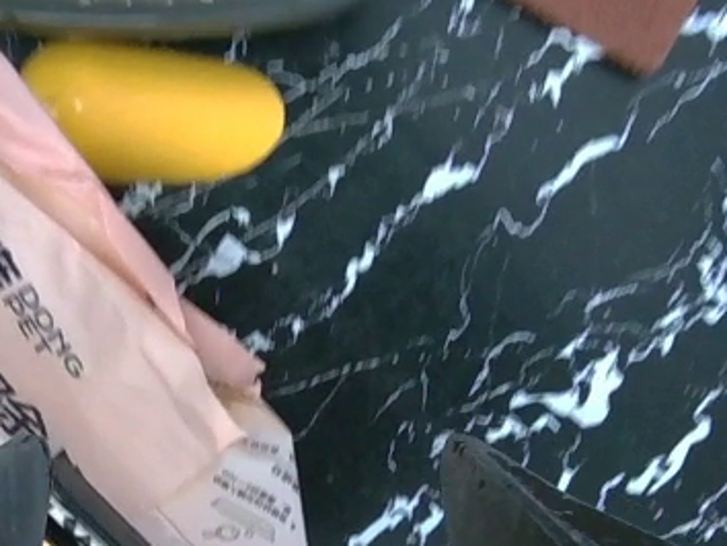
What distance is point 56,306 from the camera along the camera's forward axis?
0.804 feet

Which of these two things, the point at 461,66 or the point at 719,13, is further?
the point at 719,13

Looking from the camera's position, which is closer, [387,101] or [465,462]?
[465,462]

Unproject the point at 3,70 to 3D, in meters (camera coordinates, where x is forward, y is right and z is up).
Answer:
(0.253, -0.116, 0.066)

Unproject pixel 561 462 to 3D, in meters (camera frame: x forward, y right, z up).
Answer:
(0.400, 0.096, -0.093)

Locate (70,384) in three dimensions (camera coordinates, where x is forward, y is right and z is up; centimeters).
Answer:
(23.7, -9.0, -3.4)

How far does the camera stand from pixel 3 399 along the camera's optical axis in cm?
20.2

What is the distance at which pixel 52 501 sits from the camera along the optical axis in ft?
0.625

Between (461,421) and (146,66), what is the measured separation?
21.6 cm

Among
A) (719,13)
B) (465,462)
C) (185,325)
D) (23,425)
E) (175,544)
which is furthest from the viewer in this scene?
(719,13)

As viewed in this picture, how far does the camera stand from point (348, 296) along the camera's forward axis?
15.04 inches

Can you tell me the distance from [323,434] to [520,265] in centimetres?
12.5

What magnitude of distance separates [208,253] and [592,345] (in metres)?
0.191

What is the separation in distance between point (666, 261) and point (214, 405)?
0.810 feet

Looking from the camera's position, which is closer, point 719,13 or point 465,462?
point 465,462

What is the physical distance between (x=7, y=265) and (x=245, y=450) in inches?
4.16

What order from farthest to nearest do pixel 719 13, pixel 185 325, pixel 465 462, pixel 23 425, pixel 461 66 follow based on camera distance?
1. pixel 719 13
2. pixel 461 66
3. pixel 185 325
4. pixel 23 425
5. pixel 465 462

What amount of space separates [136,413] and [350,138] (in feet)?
0.602

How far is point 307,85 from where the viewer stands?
384 millimetres

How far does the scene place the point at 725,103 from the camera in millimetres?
430

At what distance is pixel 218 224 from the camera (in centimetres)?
37.1

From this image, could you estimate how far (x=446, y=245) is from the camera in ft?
1.292

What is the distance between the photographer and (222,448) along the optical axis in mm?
279
